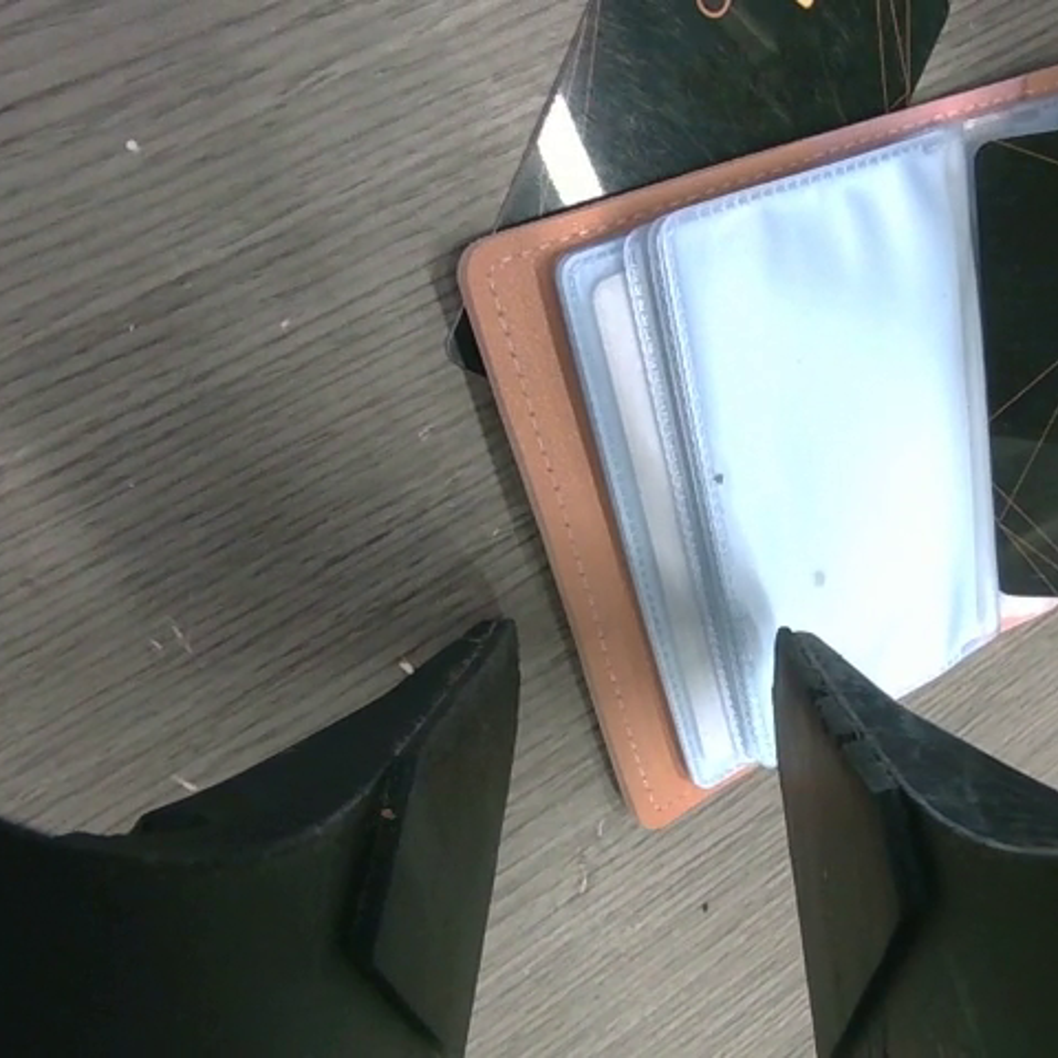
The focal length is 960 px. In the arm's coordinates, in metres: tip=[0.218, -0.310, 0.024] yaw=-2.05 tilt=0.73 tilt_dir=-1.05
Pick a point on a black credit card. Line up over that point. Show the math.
Black credit card: at (706, 82)
Spot straight below the gripper: (620, 635)
Offset right in the picture ≈ 0.015 m
Offset up in the picture ≈ 0.084 m
Picture right, in the arm's axes = (cos(yaw), sin(yaw)) = (cos(-2.05), sin(-2.05)) = (-0.461, -0.887)
Picture up, in the arm's axes = (-sin(yaw), cos(yaw)) = (0.887, -0.461)
Move = offset right × picture right + offset up × picture up = 0.015 × (-0.461, -0.887) + 0.084 × (0.887, -0.461) = (0.068, -0.052) m
New position = tip + move = (0.218, -0.310) + (0.068, -0.052) = (0.286, -0.362) m
Distance to move = √(0.068² + (-0.052)²) = 0.086 m
Already lined up (within 0.02 m)? 0.086 ≥ 0.02, so no
